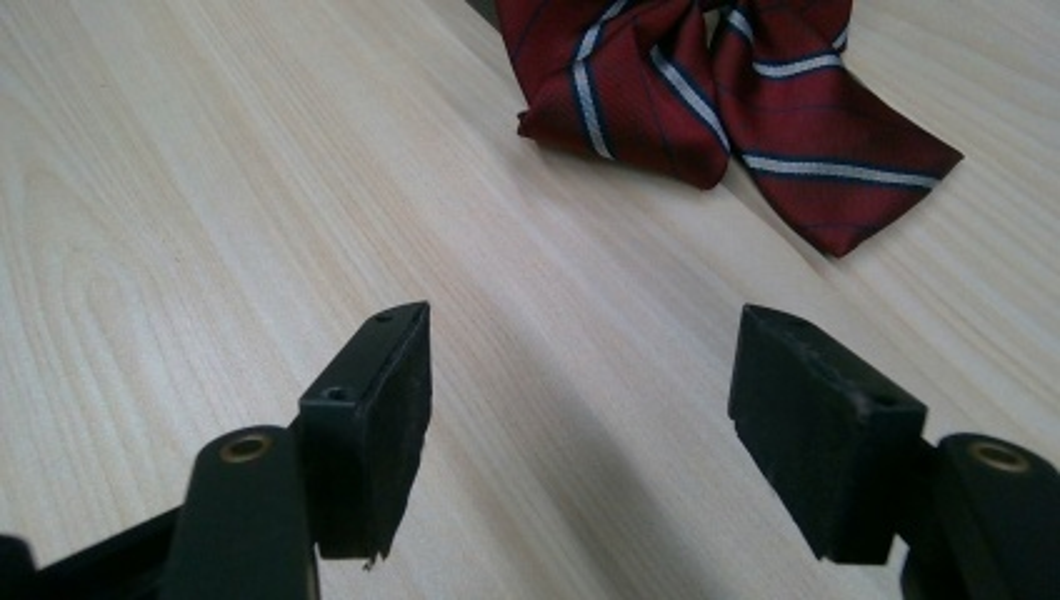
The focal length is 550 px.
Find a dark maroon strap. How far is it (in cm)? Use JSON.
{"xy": [653, 101], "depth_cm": 16.0}
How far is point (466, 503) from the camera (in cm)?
14.3
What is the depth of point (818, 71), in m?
0.17
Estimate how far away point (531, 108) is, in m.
0.16
